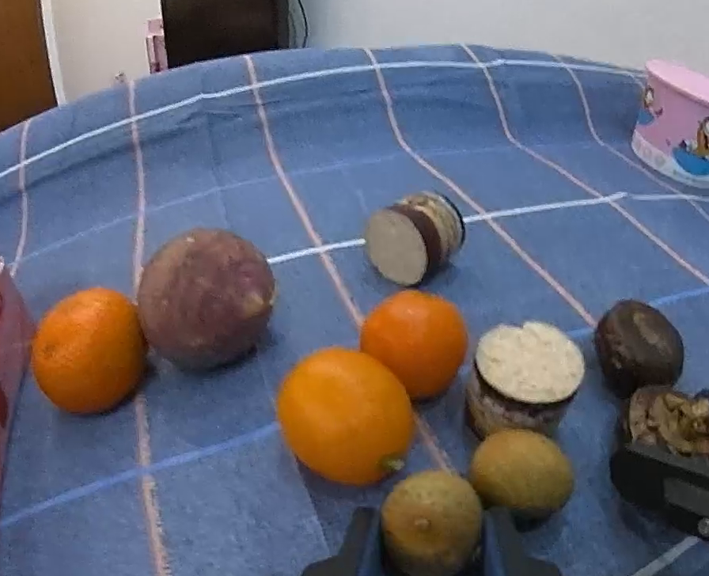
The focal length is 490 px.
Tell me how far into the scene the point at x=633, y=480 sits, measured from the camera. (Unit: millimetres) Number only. 109
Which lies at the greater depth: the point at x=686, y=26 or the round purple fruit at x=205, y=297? point at x=686, y=26
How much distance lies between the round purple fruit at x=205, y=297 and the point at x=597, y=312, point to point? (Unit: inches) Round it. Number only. 6
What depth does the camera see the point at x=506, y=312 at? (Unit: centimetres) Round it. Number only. 19
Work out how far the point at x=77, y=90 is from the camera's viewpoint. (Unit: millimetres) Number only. 3129
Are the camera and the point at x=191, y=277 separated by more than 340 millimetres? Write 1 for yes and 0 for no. 0
